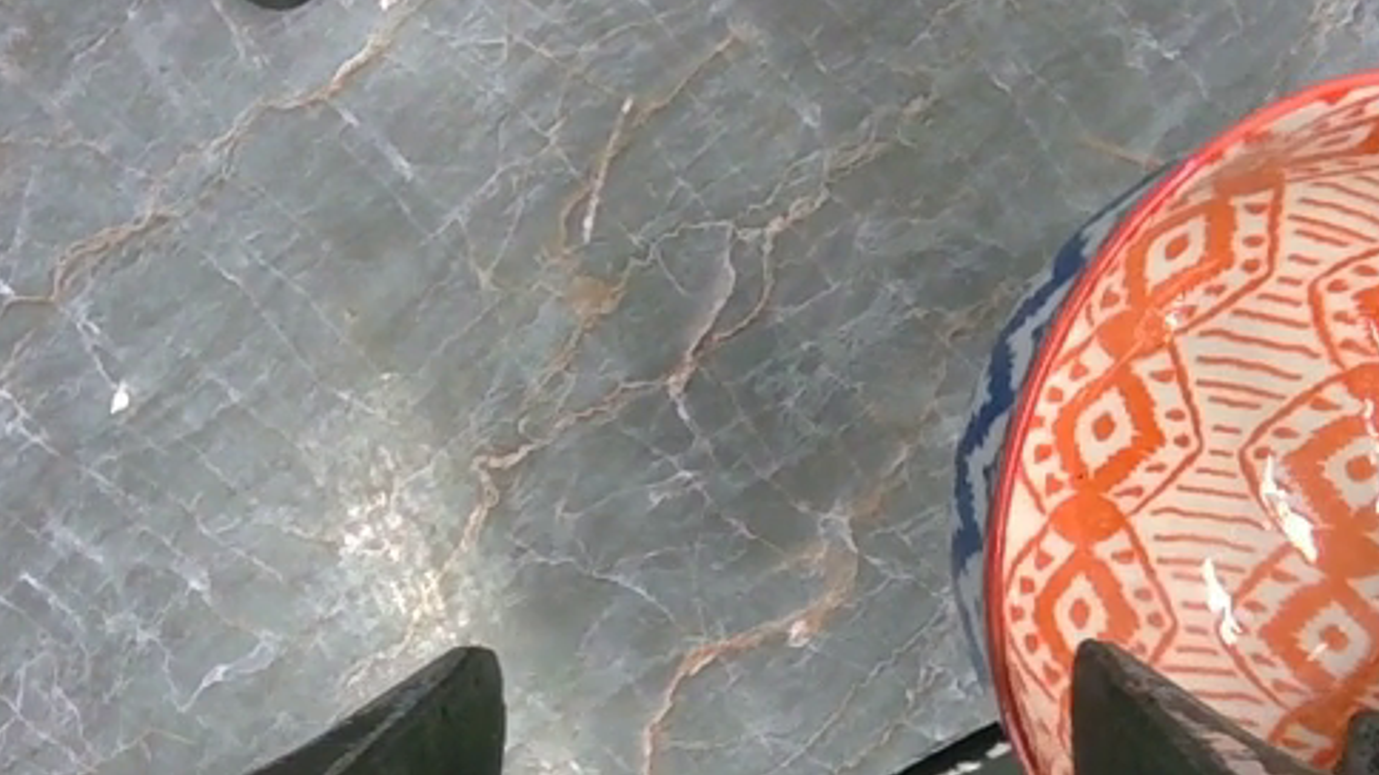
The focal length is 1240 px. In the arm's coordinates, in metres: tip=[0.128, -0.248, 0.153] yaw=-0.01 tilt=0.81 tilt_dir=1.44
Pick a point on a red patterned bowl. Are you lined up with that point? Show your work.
Red patterned bowl: pixel (1351, 434)
Spot straight below the gripper: (709, 551)
Offset right in the image ≈ 0.102 m
Offset up in the image ≈ 0.028 m
Image right, in the arm's axes = (cos(yaw), sin(yaw)) = (cos(-0.01), sin(-0.01)) = (1.000, -0.010)
Image up, in the arm's axes = (-sin(yaw), cos(yaw)) = (0.010, 1.000)
Move = offset right × image right + offset up × image up = 0.102 × (1.000, -0.010) + 0.028 × (0.010, 1.000) = (0.102, 0.027) m
Target = tip + move = (0.128, -0.248) + (0.102, 0.027) = (0.230, -0.221) m
Length of the move = √(0.102² + 0.027²) = 0.106 m
Lined up (within 0.02 m)? 0.106 ≥ 0.02, so no
